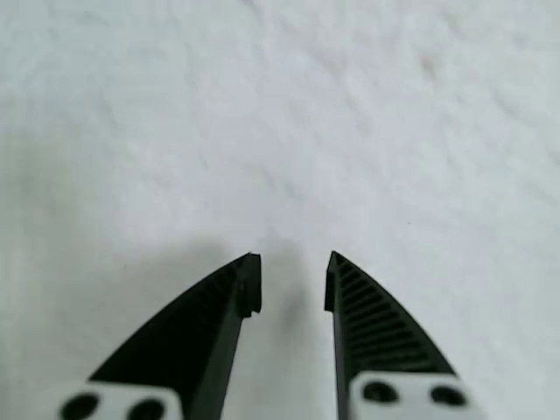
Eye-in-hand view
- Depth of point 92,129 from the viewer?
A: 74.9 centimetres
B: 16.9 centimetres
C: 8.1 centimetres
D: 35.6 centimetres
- B
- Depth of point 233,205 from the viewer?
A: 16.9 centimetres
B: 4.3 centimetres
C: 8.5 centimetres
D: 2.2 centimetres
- A
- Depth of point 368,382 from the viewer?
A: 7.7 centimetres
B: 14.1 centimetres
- A
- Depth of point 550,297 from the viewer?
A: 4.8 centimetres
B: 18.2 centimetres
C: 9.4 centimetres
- B
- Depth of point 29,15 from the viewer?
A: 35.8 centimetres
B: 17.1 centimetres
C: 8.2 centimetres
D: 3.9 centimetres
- B
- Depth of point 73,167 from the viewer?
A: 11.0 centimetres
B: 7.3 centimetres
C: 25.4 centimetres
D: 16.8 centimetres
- D
